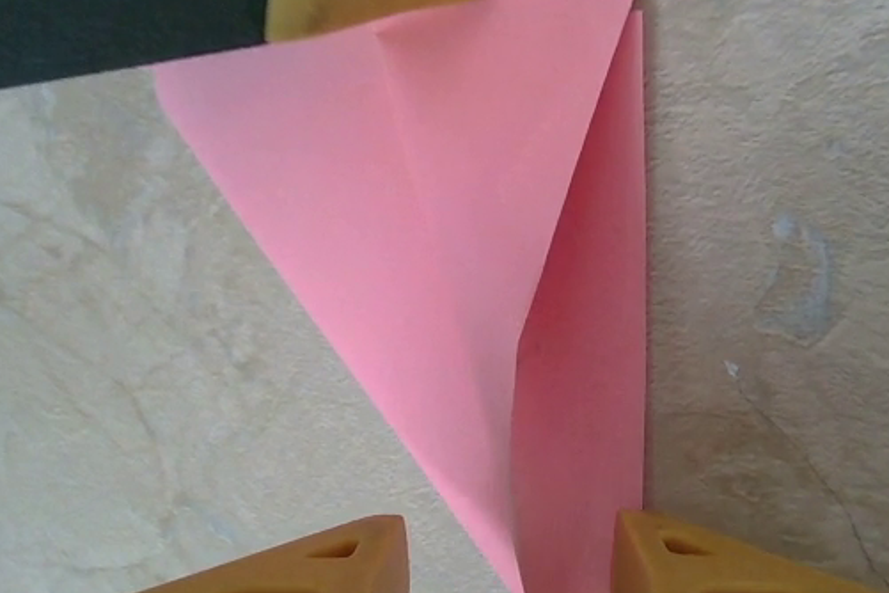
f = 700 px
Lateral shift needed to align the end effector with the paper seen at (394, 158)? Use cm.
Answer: Left by 1.9 cm.
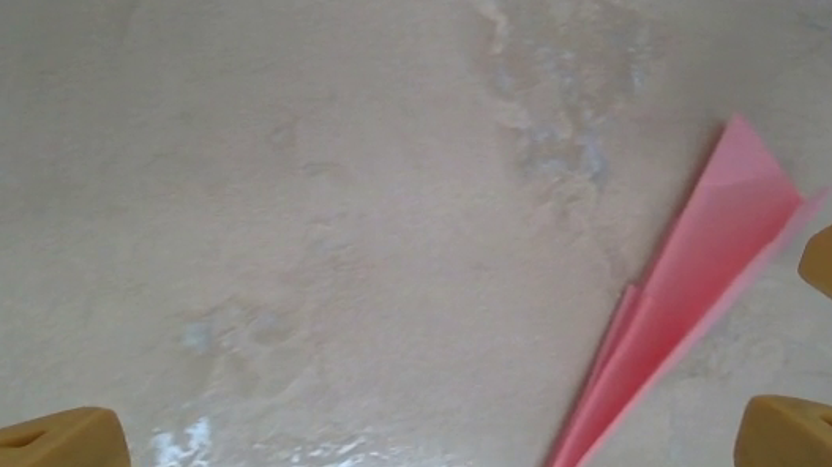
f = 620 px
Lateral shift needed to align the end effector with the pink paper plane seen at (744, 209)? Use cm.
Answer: Right by 15.2 cm.
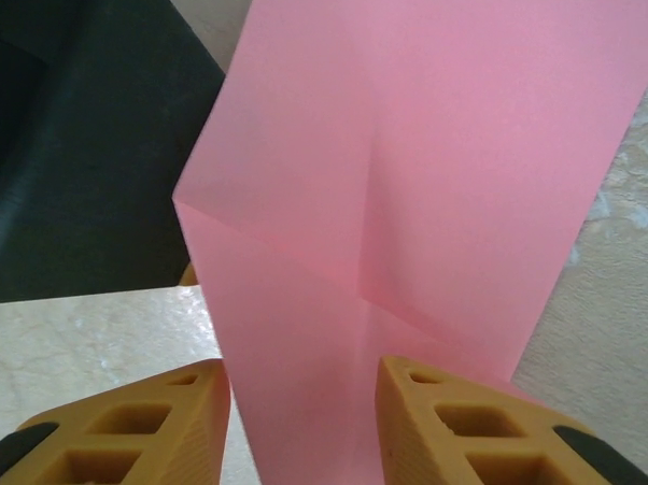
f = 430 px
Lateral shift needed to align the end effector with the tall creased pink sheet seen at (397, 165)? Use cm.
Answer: Right by 2.4 cm.
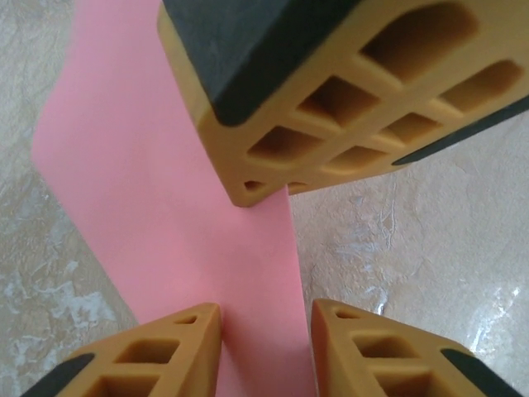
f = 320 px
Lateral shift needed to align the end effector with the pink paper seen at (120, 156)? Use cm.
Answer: Left by 6.1 cm.
